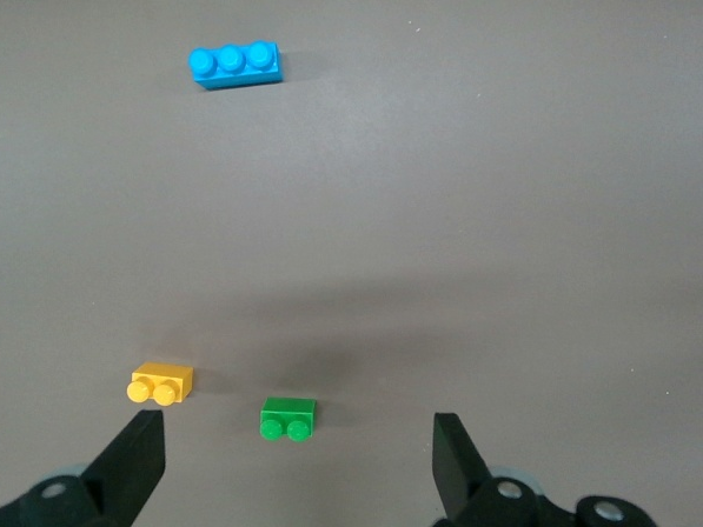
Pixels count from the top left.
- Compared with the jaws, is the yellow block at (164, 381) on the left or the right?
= left
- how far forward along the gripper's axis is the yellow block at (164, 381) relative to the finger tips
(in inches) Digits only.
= 14.4
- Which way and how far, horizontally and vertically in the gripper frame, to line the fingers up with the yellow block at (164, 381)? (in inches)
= left 7.4, down 5.0
